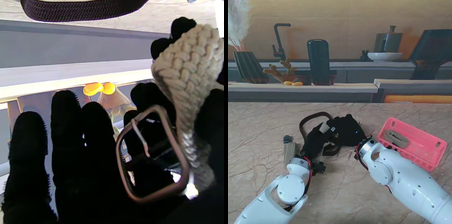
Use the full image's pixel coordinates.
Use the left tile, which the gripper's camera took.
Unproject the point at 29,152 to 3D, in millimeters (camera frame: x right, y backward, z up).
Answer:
(-43, -105, -21)

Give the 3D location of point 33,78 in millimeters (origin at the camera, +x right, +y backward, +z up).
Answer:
(-147, -375, 63)

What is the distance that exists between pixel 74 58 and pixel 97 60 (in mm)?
65

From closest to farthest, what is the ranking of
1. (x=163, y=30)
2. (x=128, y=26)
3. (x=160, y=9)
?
(x=160, y=9) < (x=128, y=26) < (x=163, y=30)

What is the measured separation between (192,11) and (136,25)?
0.14 m

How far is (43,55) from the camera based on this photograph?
39.3cm

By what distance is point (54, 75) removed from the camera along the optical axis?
40.3 centimetres

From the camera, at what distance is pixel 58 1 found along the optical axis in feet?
0.99

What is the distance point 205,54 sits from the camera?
0.293ft

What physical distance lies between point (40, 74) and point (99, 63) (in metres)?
0.16

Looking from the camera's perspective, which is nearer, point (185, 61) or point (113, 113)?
point (185, 61)

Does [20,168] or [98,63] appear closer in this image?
[20,168]

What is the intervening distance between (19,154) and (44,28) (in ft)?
1.21

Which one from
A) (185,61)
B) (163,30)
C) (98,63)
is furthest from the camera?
(163,30)

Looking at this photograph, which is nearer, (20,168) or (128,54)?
(20,168)

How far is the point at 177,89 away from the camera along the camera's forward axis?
3.49 inches

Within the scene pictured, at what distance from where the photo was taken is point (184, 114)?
0.292 feet

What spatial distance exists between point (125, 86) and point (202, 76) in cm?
44.7

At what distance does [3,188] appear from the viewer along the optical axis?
1.062ft

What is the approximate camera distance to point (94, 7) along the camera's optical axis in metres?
0.32

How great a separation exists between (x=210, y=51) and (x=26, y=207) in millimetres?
111

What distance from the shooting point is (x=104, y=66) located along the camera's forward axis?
494 millimetres

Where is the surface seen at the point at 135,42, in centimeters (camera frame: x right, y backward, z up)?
(7.4, -59.1, 21.4)
